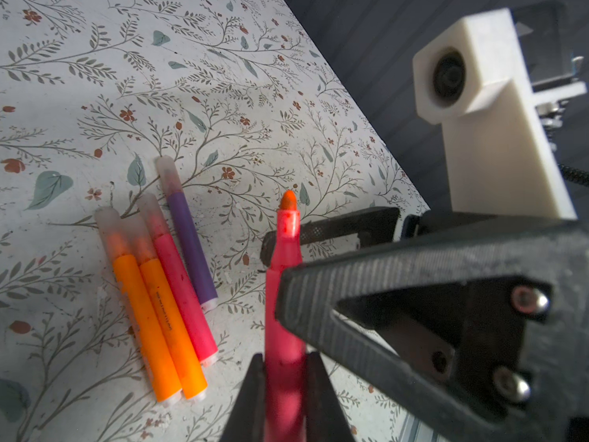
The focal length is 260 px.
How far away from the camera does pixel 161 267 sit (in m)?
0.20

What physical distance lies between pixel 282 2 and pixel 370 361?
709mm

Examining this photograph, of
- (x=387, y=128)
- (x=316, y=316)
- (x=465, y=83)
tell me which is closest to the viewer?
(x=316, y=316)

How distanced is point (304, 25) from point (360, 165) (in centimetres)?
42.0

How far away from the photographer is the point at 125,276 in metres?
0.18

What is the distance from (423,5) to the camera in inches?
19.99

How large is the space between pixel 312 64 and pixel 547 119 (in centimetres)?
50.8

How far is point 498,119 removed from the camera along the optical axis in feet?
0.35

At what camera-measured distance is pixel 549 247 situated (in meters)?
0.07

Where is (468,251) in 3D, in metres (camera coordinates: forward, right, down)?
(0.070, 0.044, 0.007)

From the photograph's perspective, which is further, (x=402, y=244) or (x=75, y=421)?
(x=75, y=421)

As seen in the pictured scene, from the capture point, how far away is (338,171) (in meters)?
0.42

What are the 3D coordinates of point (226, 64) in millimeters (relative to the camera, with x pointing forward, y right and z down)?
(368, -96, -207)

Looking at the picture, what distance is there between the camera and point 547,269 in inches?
2.66

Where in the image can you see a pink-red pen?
(284, 266)

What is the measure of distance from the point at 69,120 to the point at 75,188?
61 millimetres

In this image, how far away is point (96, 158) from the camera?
8.34 inches

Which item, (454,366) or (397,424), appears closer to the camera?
(454,366)
